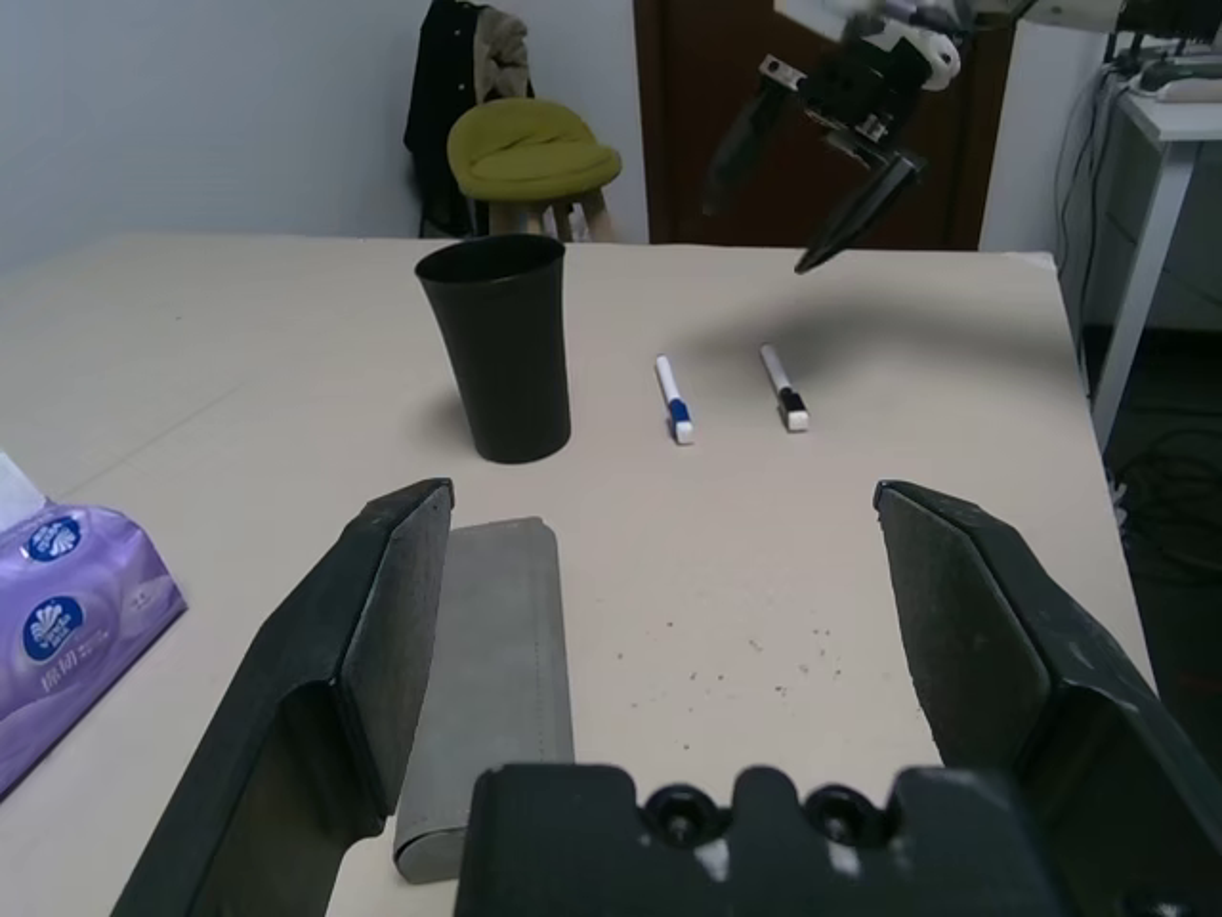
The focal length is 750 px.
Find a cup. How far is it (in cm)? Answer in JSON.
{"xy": [489, 287], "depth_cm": 36.7}
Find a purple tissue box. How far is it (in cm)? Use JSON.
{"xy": [90, 593], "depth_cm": 30.4}
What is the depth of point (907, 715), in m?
0.269
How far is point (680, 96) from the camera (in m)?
2.117
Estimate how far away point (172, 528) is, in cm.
41.7
